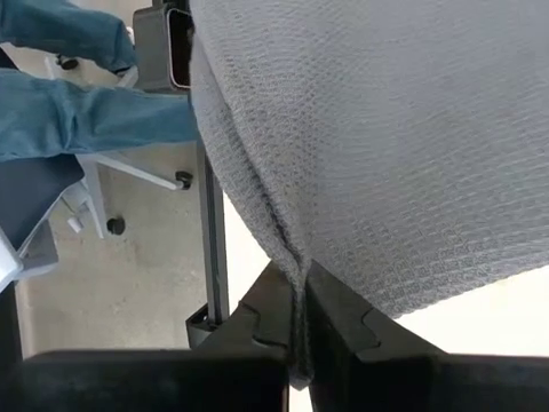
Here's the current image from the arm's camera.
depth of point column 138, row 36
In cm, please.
21 centimeters
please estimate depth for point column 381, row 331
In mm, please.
65 millimeters
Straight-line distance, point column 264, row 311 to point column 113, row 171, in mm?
1371 millimeters
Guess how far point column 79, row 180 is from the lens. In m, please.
0.90 meters
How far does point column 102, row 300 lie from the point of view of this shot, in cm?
147 centimeters
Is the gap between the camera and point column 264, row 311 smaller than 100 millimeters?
yes
